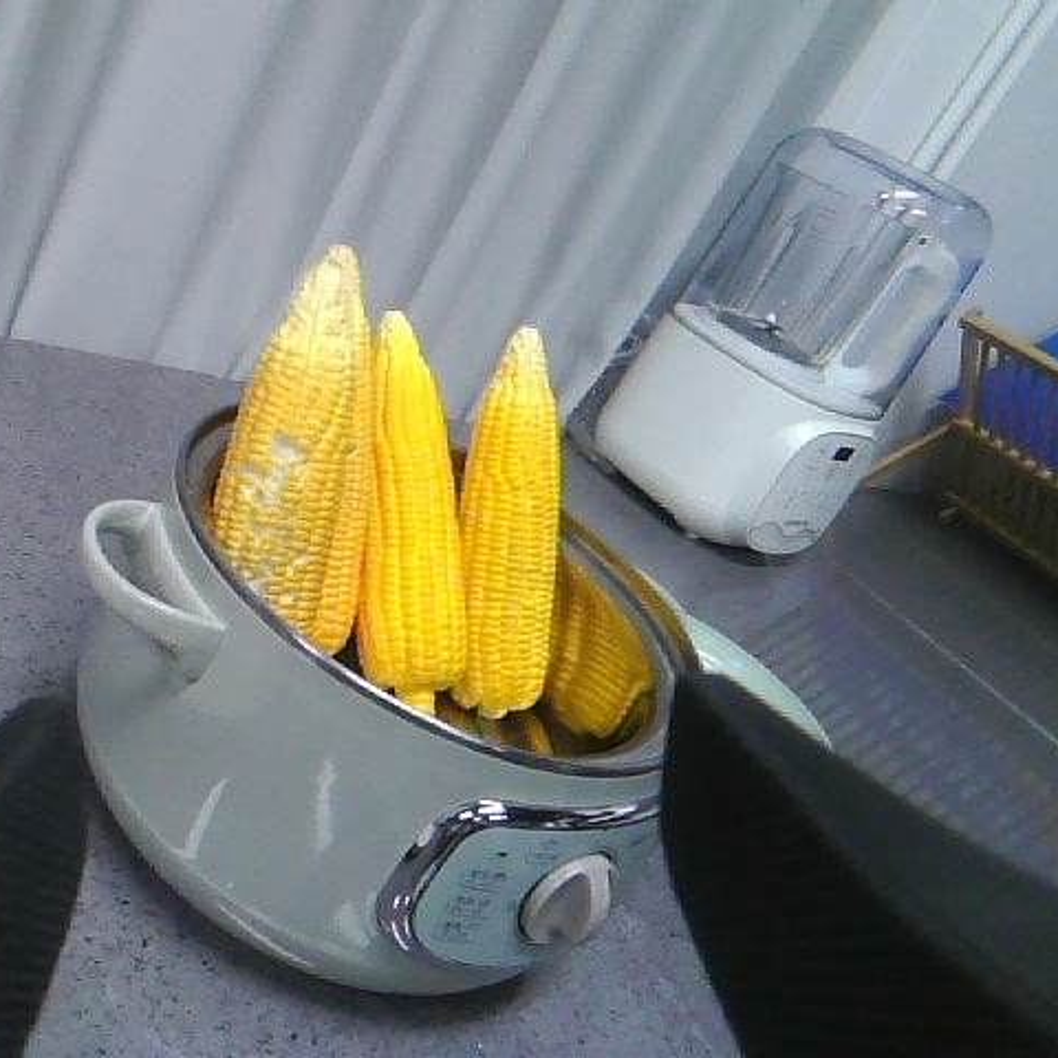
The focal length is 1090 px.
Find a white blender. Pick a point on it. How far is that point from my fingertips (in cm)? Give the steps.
Where the fingertips would meet: pixel (372, 757), depth ≈ 12.0 cm
White blender: pixel (743, 413), depth ≈ 95.9 cm
Ahead = object depth − fingertip depth = 95.9 − 12.0 = 83.9 cm
Right of the fingertips ≈ 32.7 cm
Down from the fingertips ≈ -9.3 cm
Distance = √(ahead² + right² + down²) = √(83.9² + 32.7² + (-9.3)²) = 90.5 cm
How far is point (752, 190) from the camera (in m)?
0.970
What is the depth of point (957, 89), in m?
1.087
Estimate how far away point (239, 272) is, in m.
0.829
